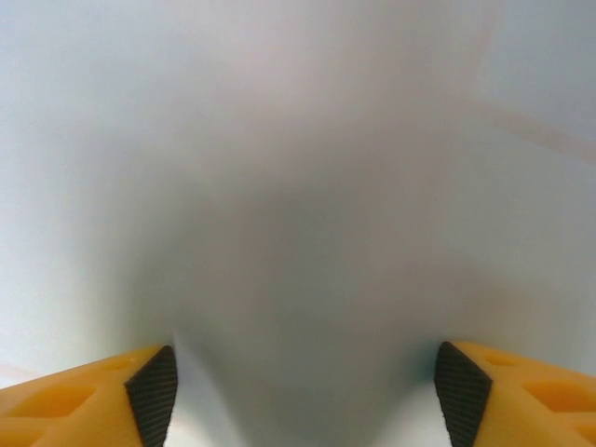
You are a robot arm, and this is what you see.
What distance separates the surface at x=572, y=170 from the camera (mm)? 81 mm
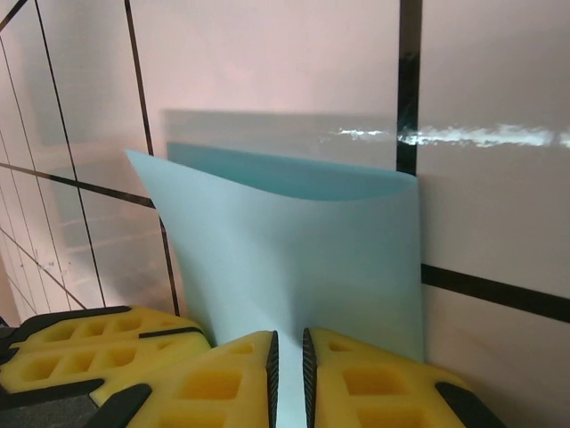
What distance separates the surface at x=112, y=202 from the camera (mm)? 171 mm
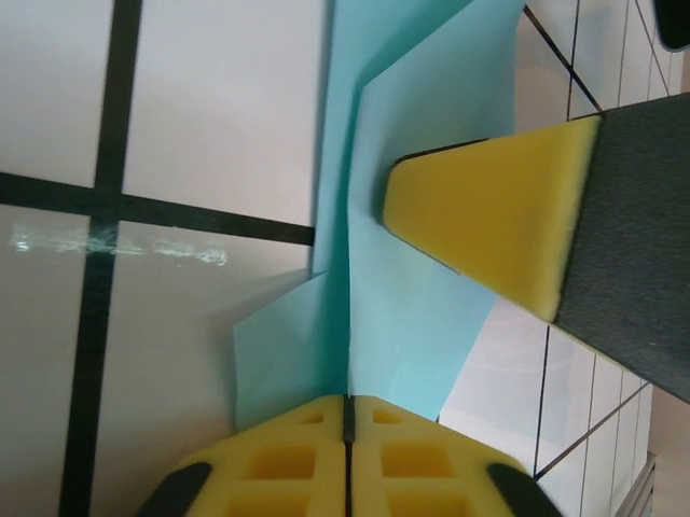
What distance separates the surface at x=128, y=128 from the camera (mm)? 63 mm
